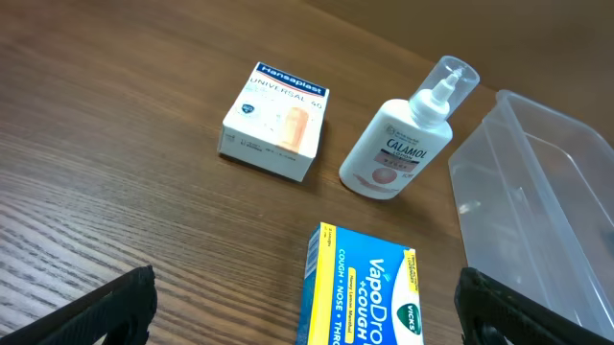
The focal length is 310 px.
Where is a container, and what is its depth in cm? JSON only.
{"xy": [531, 164], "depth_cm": 24.9}
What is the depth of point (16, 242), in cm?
18.5
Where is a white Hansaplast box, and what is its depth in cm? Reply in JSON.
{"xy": [271, 126], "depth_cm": 26.3}
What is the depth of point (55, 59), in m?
0.283
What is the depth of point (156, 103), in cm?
28.9
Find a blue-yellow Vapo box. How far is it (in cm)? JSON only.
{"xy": [361, 296], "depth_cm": 20.3}
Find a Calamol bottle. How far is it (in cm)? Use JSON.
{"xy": [406, 135], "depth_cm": 23.9}
